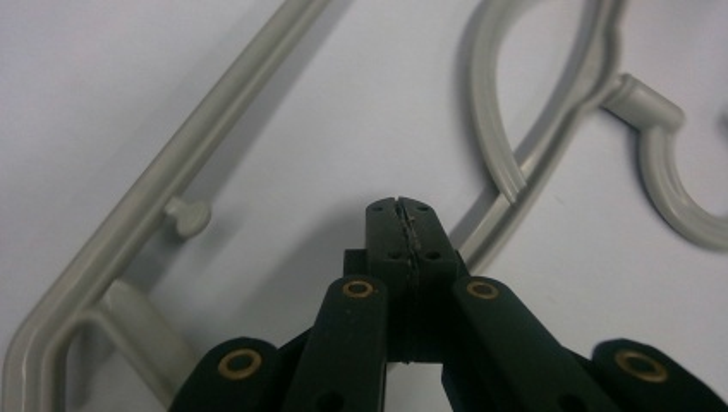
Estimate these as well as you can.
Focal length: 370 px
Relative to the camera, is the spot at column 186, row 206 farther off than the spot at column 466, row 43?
no
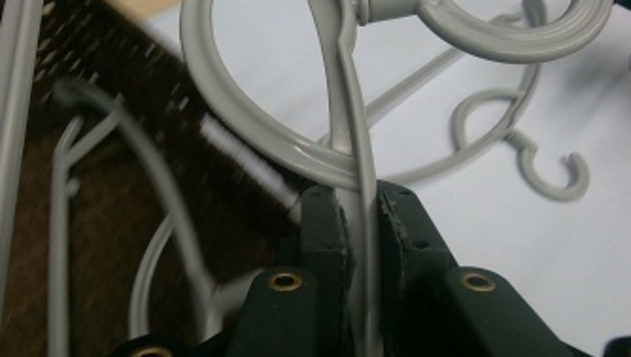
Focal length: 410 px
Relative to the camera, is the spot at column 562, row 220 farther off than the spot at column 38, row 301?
yes
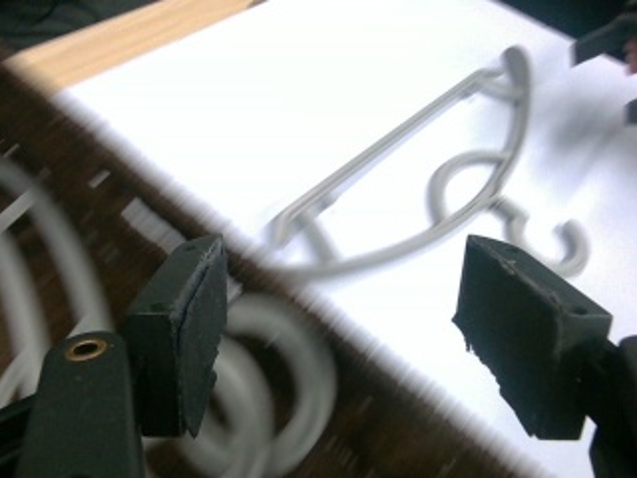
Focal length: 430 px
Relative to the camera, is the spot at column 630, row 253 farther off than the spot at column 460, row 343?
yes
